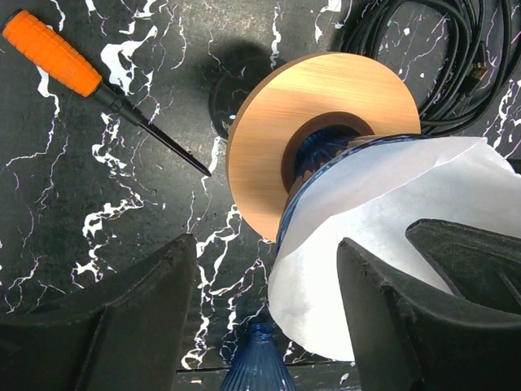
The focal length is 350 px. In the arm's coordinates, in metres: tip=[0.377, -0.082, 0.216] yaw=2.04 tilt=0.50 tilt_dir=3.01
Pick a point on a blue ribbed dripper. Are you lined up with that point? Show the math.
Blue ribbed dripper: at (258, 372)
Spot straight below the gripper: (264, 240)
Offset right in the picture ≈ 0.034 m
Offset up in the picture ≈ -0.289 m
Picture right, in the arm's axes = (cos(yaw), sin(yaw)) = (cos(2.04), sin(2.04)) = (-0.452, 0.892)
Picture up, in the arm's axes = (-sin(yaw), cos(yaw)) = (-0.892, -0.452)
Move = offset right × picture right + offset up × picture up = 0.034 × (-0.452, 0.892) + (-0.289) × (-0.892, -0.452) = (0.242, 0.161) m
Goal = tip + move = (0.377, -0.082) + (0.242, 0.161) = (0.619, 0.079) m
Length of the move = √(0.242² + 0.161²) = 0.291 m
Lined up (within 0.02 m)? 0.291 ≥ 0.02, so no
